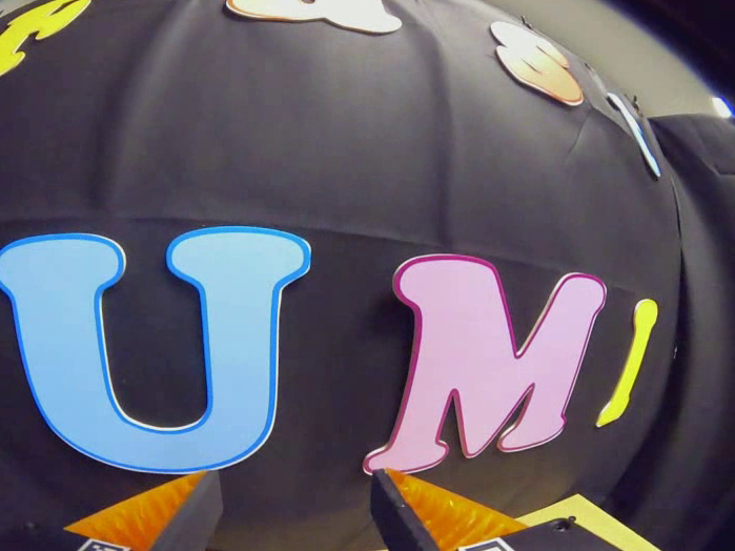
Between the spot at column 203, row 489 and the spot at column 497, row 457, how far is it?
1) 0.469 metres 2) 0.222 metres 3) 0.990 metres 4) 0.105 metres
1

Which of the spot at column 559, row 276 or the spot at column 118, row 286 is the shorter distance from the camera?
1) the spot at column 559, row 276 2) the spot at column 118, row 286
2

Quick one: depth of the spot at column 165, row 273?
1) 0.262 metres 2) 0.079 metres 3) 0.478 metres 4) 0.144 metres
1

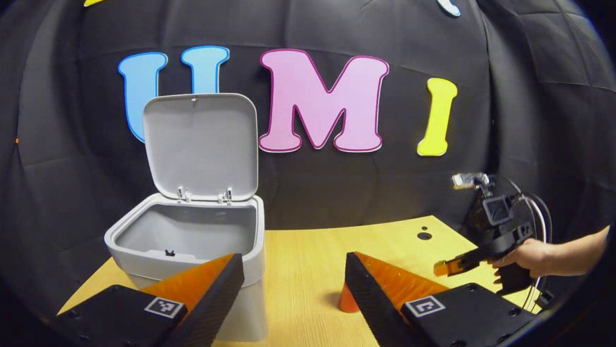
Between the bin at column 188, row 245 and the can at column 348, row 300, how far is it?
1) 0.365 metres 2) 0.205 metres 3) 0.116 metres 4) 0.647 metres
1

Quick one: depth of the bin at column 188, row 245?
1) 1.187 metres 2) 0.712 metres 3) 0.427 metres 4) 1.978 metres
3

